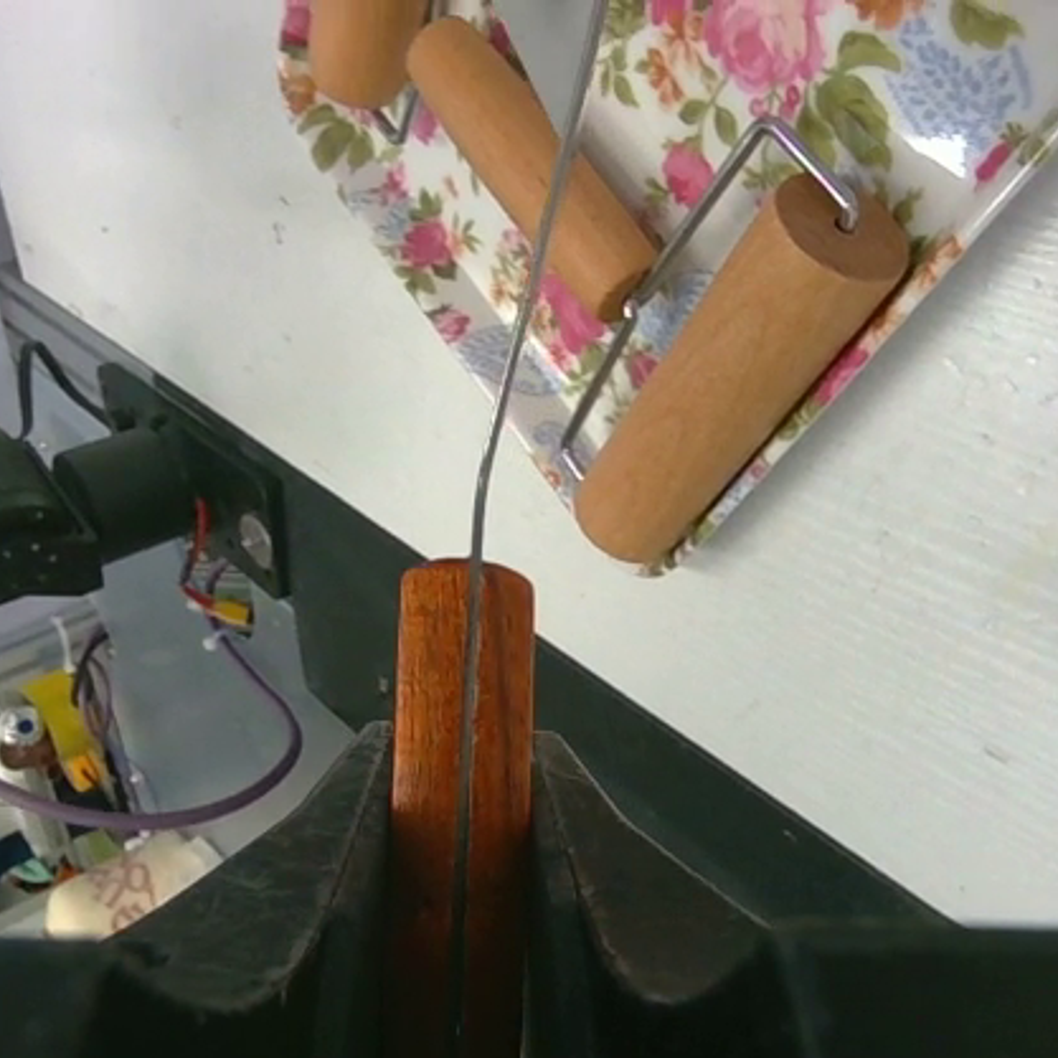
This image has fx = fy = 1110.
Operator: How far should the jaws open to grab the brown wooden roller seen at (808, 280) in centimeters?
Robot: 2.9 cm
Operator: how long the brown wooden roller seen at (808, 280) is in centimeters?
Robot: 10.7 cm
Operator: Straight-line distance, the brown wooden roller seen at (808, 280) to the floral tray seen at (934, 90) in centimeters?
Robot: 4.2 cm
